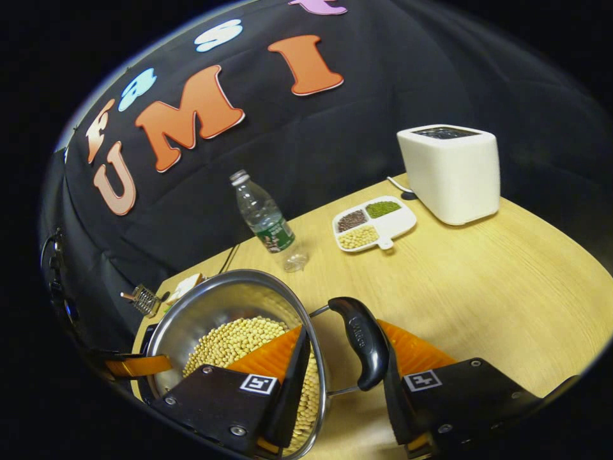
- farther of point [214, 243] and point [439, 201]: point [214, 243]
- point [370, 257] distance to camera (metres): 0.328
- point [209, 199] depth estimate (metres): 0.628
